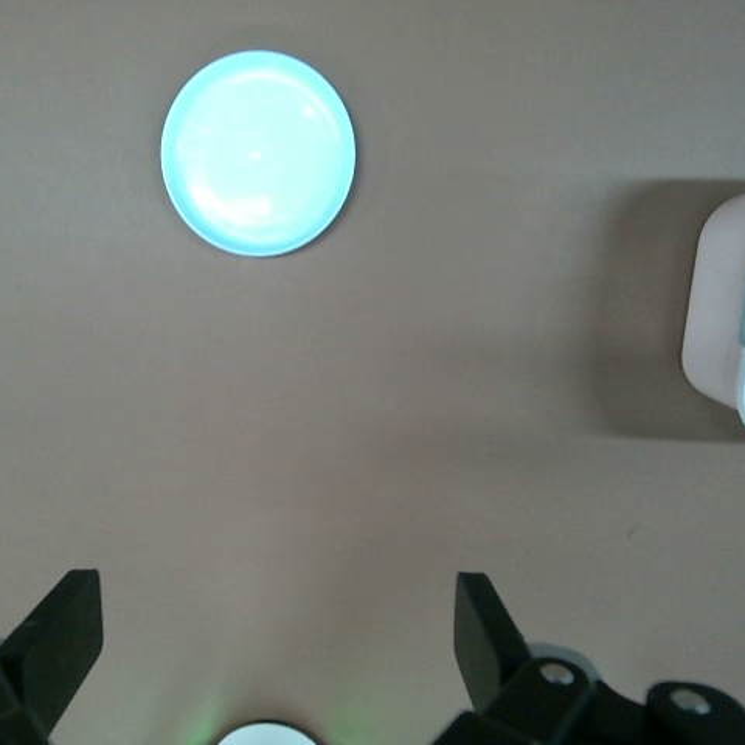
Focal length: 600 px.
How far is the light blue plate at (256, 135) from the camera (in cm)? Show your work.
Real size ≈ 18.6 cm
Edge pixels: (258, 51), (258, 256)
Apparent size = 256 - 51 = 205 px
Depth = focal length * real size / apparent size = 600 * 18.6 / 205 = 54.4 cm
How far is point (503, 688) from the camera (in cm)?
10.7
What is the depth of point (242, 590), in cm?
67.2
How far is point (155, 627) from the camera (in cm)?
68.6
